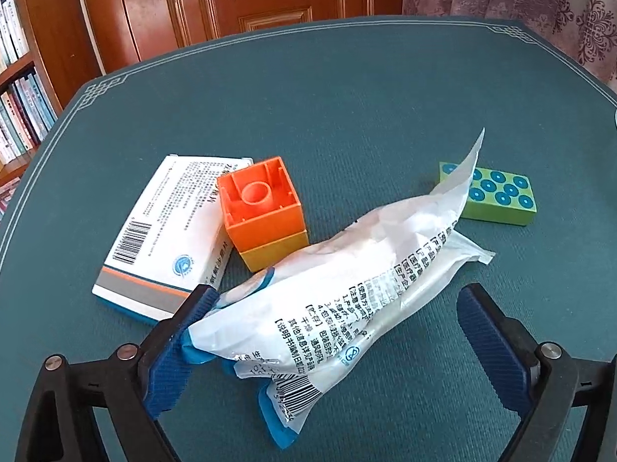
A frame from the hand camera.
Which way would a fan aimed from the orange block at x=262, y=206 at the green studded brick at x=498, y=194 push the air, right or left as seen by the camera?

right

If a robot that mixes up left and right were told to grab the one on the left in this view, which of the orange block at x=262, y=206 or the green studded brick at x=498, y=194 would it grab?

the green studded brick

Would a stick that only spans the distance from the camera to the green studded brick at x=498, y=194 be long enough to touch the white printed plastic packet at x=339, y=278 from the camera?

yes

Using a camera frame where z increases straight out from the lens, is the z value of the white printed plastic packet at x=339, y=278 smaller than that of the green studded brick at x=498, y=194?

yes

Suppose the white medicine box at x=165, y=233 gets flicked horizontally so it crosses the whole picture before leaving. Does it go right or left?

right

